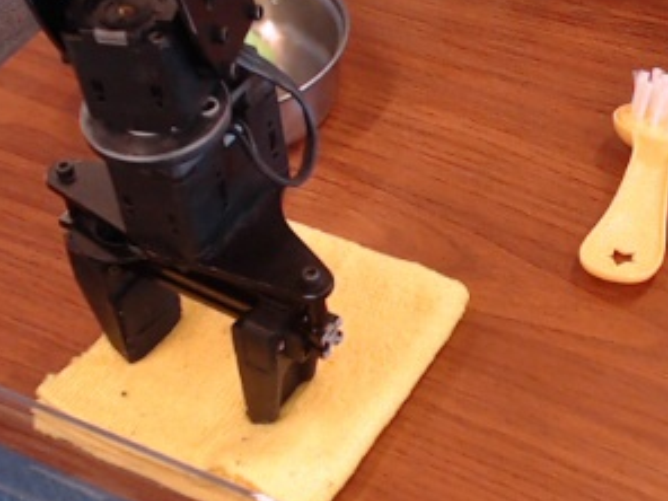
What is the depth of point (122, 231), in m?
0.41
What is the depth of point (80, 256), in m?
0.42
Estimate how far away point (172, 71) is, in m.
0.35
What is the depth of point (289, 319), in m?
0.40
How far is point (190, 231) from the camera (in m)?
0.39
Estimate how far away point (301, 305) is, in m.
0.40
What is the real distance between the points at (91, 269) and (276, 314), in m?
0.07
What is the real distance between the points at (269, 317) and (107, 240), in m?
0.07
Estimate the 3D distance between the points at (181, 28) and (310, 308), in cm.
8.9
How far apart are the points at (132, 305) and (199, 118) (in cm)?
9.6
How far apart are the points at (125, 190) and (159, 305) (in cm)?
7.3
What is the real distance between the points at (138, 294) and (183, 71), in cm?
10.8
